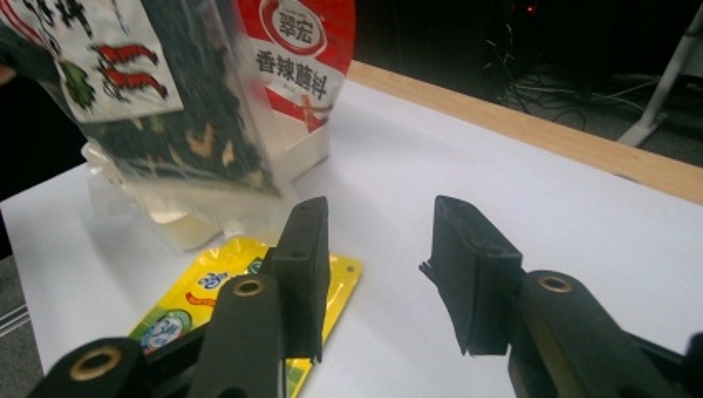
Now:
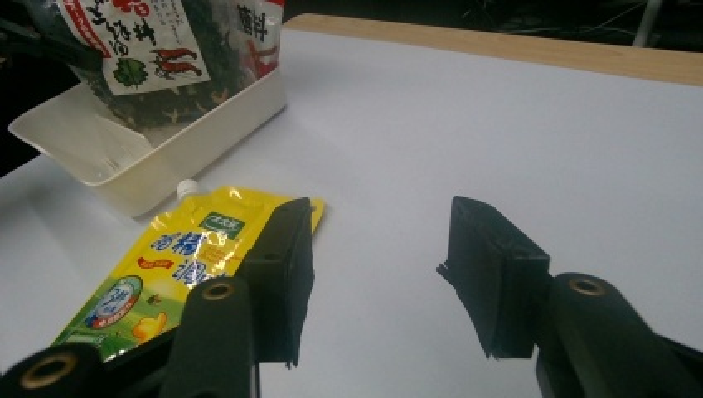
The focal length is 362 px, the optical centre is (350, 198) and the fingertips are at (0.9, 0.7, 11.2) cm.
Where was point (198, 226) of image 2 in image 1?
[244, 270]
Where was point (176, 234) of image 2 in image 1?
[223, 274]
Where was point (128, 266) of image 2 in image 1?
[177, 298]
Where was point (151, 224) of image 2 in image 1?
[198, 258]
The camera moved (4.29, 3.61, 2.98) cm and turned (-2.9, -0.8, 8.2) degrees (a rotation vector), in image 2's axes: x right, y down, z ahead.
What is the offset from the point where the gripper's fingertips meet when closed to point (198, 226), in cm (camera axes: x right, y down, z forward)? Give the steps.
In image 1: (244, 270)
Lens distortion: small
Corrected for the turn = (244, 270) rotated by (2.9, 0.8, -8.2) degrees = (260, 265)
Disparity in x = 260 − 198 = 62 px
Pixels from centre = 260 − 350 = -90 px
Depth = (focal length × move right − pixels from centre × move ahead) ÷ disparity = (362 × 4.29 − (-90) × 2.98) ÷ 62 = (1552.98 − (-268.2)) ÷ 62 = 1821.18 ÷ 62 = 29.4 cm
Right of the camera ≈ -12.5 cm
Down from the camera ≈ 2.3 cm
From the fingertips = (right, down, depth) − fingertips = (-12.5, 2.3, 29.4) − (0.9, 0.7, 11.2) = (-13.4, 1.6, 18.2) cm
If I closed now, would that point be between the fingertips? no
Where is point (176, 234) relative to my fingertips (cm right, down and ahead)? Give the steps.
In image 1: (223, 274)
Lens distortion: small
Corrected for the turn = (223, 274) rotated by (2.9, 0.8, -8.2) degrees = (241, 271)
Disparity in x = 241 − 176 = 65 px
Pixels from centre = 241 − 350 = -109 px
Depth = (focal length × move right − pixels from centre × move ahead) ÷ disparity = (362 × 4.29 − (-109) × 2.98) ÷ 65 = (1552.98 − (-324.82)) ÷ 65 = 1877.8 ÷ 65 = 28.9 cm
Right of the camera = (x − centre x) × depth ÷ focal length = (176 − 350) × 28.9 ÷ 362 = -13.9 cm
Down from the camera = (y − centre y) × depth ÷ focal length = (234 − 198) × 28.9 ÷ 362 = 2.9 cm
From the fingertips = (right, down, depth) − fingertips = (-13.9, 2.9, 28.9) − (0.9, 0.7, 11.2) = (-14.8, 2.2, 17.7) cm
If I closed now, would that point be between the fingertips? no
